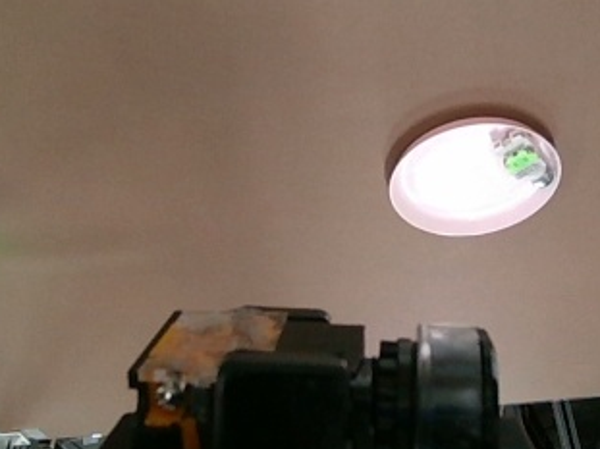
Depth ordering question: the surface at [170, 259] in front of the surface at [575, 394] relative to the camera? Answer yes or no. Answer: Yes
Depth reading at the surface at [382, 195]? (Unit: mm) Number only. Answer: 832
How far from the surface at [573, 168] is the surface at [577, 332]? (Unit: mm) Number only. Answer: 388
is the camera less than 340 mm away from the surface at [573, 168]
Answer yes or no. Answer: No
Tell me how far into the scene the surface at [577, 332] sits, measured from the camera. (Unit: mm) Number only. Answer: 1092
